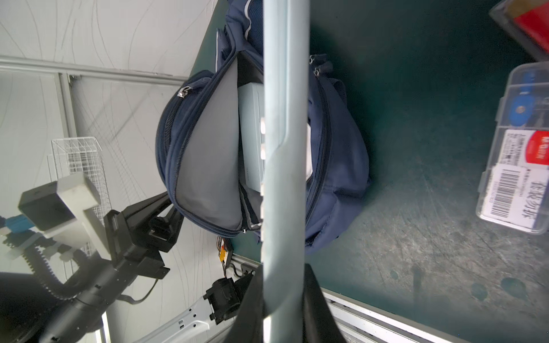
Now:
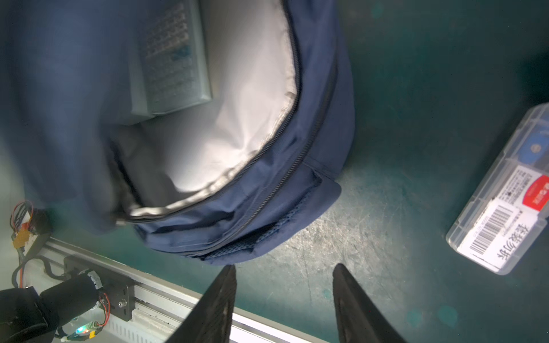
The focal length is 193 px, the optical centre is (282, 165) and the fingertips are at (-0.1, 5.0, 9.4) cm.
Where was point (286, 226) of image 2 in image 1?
[325, 229]
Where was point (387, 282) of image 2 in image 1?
[441, 259]
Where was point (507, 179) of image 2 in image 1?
[502, 144]
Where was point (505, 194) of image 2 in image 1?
[504, 158]
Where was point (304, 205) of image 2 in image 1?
[333, 213]
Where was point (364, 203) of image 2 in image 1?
[398, 193]
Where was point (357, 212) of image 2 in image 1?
[395, 202]
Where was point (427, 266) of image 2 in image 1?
[472, 240]
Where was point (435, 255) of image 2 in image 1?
[472, 228]
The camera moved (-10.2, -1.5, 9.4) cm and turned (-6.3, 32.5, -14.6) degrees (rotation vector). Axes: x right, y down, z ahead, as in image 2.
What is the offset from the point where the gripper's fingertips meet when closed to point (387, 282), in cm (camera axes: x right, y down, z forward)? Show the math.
In image 1: (441, 259)
Lens distortion: small
With the camera's turn undone = (441, 259) rotated by (6.3, -32.5, 14.6) degrees = (285, 234)
Parallax in x = 285 - 387 = -102 px
Pixels from centre = 285 - 282 = 3 px
Depth = (focal length * move right - pixels from centre * move ahead) / parallax = (193 * (-10.2) - 3 * 9.4) / (-102) = (-1968.6 - 28.2) / (-102) = -1996.8 / (-102) = 19.6 cm
Right of the camera ≈ 10.6 cm
Down from the camera ≈ 11.1 cm
Offset = (right, down, depth) - fingertips = (10.6, 11.1, 19.6) - (-0.1, 5.0, 9.4) = (10.7, 6.1, 10.2) cm
Would the fingertips close on that exact spot? no
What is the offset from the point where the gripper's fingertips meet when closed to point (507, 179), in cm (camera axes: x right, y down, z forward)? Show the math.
In image 1: (502, 144)
Lens distortion: small
With the camera's turn undone = (502, 144) rotated by (6.3, -32.5, 14.6) degrees = (340, 160)
Parallax in x = 340 - 507 = -167 px
Pixels from centre = 340 - 282 = 58 px
Depth = (focal length * move right - pixels from centre * move ahead) / parallax = (193 * (-10.2) - 58 * 9.4) / (-167) = (-1968.6 - 545.2) / (-167) = -2513.8 / (-167) = 15.1 cm
Right of the camera = (x - centre x) * depth / focal length = (507 - 282) * 15.1 / 193 = 17.6 cm
Down from the camera = (y - centre y) * depth / focal length = (179 - 165) * 15.1 / 193 = 1.1 cm
Offset = (right, down, depth) - fingertips = (17.6, 1.1, 15.1) - (-0.1, 5.0, 9.4) = (17.7, -3.9, 5.7) cm
Would the fingertips close on that exact spot? no
